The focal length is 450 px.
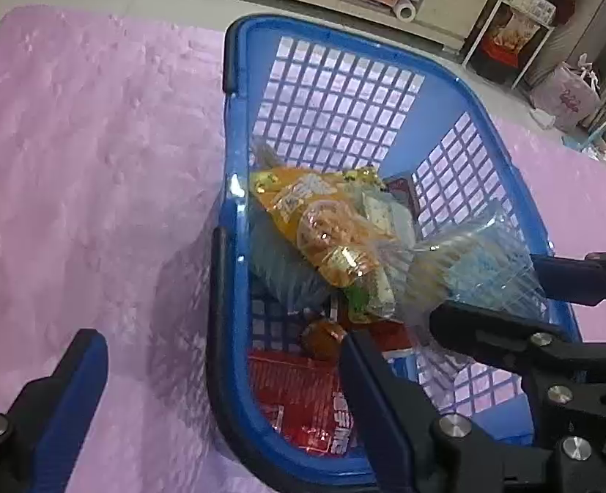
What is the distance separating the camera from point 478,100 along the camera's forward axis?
28.5 cm

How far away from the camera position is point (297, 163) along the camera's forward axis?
345 millimetres

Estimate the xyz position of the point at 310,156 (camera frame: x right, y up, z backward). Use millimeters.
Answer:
(6, 69, -341)

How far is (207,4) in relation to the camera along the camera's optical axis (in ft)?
4.305

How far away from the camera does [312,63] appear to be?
0.923 feet

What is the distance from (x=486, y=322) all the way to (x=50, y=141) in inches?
12.23

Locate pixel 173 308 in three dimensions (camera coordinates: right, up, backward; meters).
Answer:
(-0.077, -0.038, -0.260)

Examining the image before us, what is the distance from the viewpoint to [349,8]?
1.505m

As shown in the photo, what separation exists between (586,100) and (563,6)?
42.0 cm

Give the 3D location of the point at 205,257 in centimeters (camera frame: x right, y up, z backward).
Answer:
(-6.3, -0.8, -28.8)

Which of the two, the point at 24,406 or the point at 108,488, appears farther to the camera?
the point at 108,488

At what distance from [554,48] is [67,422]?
2095mm

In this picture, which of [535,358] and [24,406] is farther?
[535,358]

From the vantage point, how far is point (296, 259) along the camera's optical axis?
23.2 cm

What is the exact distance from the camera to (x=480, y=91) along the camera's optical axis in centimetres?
162.1

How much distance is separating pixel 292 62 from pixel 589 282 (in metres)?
0.219

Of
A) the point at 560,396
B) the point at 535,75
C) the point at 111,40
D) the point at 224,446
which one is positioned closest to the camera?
the point at 560,396

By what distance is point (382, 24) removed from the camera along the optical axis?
1.610 metres

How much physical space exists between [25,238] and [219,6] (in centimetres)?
134.7

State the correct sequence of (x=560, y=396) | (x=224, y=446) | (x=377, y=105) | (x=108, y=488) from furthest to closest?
(x=377, y=105) → (x=224, y=446) → (x=108, y=488) → (x=560, y=396)

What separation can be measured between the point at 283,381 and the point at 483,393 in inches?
4.60

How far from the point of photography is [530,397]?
110 millimetres

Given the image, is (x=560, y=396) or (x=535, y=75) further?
(x=535, y=75)
